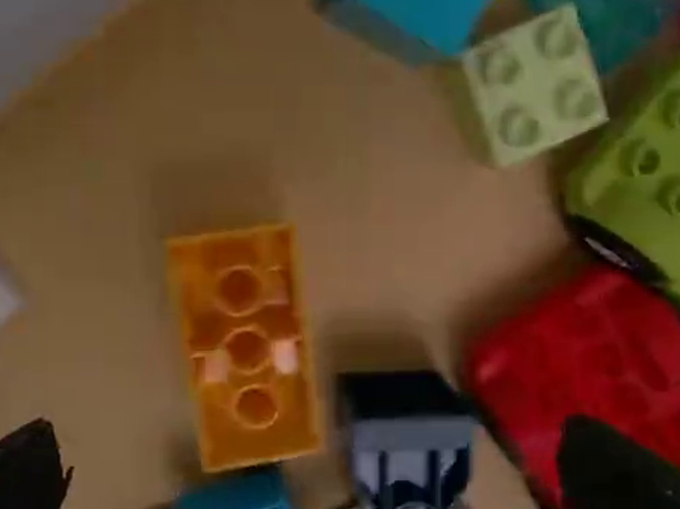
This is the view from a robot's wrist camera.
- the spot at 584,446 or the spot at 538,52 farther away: the spot at 538,52
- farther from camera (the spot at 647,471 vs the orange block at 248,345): the orange block at 248,345
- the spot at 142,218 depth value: 15.8 cm
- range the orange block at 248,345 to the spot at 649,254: 10.9 cm
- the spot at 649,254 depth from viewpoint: 16.0 cm
